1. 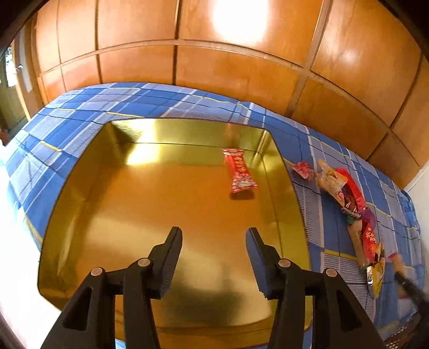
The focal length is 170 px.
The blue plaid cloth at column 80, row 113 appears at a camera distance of 33 cm.
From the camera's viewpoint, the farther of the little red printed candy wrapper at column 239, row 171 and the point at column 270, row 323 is the little red printed candy wrapper at column 239, row 171.
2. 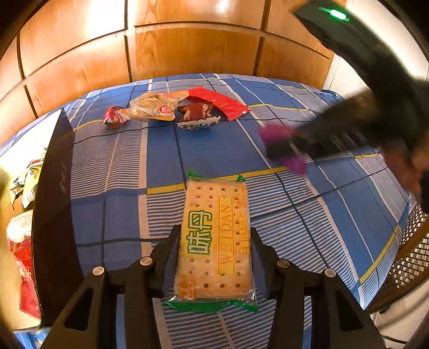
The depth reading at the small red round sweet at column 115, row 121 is 18 cm.
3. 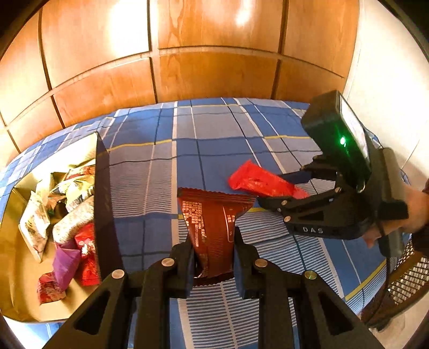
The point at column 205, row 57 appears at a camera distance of 36 cm.
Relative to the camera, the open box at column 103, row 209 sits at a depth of 15 cm.
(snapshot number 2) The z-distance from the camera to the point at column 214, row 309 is 8 cm.
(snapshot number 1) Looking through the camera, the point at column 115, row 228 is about 18 cm away.
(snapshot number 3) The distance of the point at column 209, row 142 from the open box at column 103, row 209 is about 21 cm.
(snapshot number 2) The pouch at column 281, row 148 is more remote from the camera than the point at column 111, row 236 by 3 cm.
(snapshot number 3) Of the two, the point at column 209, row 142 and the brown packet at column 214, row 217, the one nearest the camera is the brown packet at column 214, row 217.
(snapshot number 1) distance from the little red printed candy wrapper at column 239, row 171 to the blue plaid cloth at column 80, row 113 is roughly 48 cm
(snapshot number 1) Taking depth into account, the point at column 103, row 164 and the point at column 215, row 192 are 19 cm apart.
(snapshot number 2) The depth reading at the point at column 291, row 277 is 6 cm.
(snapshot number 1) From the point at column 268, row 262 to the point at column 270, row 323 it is 13 cm.
